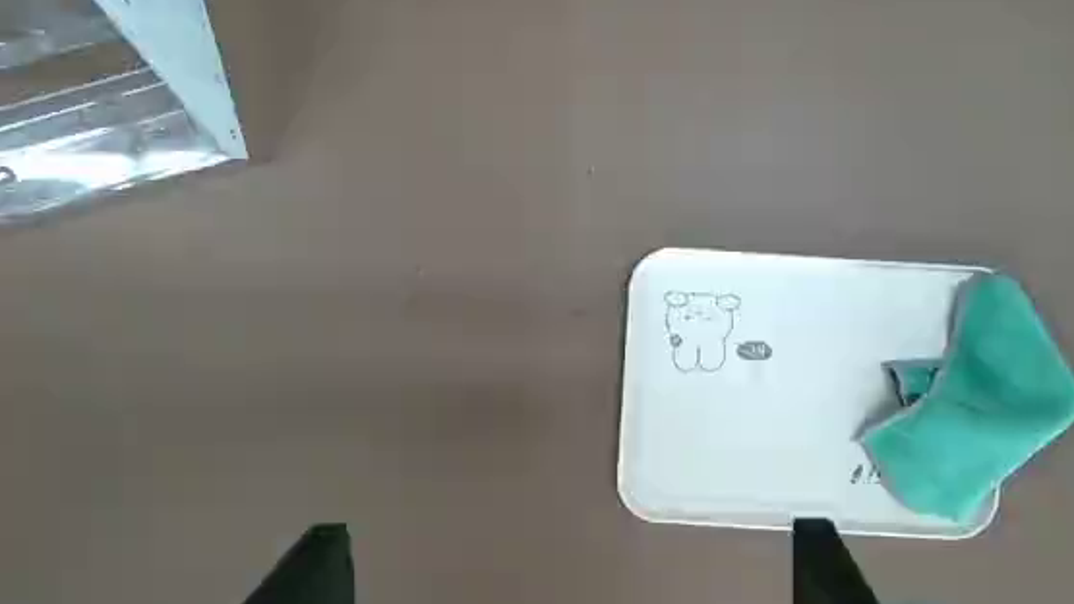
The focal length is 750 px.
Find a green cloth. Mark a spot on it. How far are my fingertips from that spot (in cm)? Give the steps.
Where the fingertips would meet: pixel (578, 525), depth ≈ 15.6 cm
Green cloth: pixel (980, 401), depth ≈ 56.9 cm
Forward = object depth - fingertip depth = 56.9 - 15.6 = 41.3 cm
Right of the fingertips ≈ 28.4 cm
Down from the fingertips ≈ 5.2 cm
Straight-line distance = √(forward² + right² + down²) = √(41.3² + 28.4² + 5.2²) = 50.4 cm
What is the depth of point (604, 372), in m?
0.600
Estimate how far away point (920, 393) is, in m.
0.590
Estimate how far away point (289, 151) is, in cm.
58.9
